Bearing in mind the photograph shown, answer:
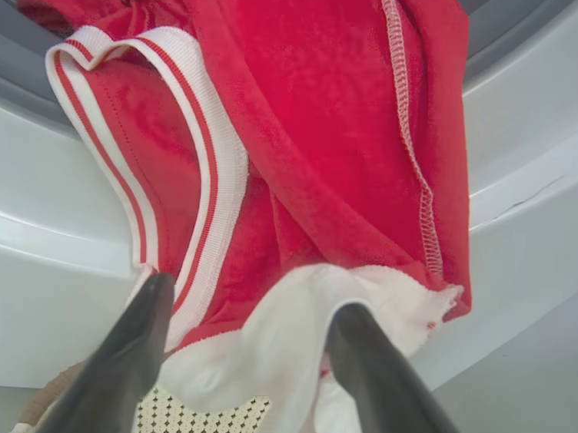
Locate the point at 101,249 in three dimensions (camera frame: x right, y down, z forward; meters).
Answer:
(-0.108, 0.019, 0.204)

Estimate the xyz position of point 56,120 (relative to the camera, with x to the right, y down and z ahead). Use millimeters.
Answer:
(-103, -43, 153)

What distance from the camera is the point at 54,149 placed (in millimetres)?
161

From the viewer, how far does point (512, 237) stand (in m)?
0.215

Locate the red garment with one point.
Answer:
[306, 107]

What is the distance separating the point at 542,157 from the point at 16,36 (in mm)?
254

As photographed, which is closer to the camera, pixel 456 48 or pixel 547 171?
pixel 456 48

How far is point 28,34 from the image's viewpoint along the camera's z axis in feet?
0.534

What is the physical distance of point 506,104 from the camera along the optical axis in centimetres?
17.4

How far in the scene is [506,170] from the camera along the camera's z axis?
19.2cm

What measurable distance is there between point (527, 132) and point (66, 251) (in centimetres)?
24.3

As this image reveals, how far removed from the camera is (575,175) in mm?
187

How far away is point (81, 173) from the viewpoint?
0.172 m

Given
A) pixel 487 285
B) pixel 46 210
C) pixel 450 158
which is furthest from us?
pixel 487 285

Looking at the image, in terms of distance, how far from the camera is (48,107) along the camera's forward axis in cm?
15.4

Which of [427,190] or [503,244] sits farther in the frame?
[503,244]

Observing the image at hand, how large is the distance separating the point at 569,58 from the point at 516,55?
0.073ft

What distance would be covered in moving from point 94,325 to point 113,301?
3.3 cm
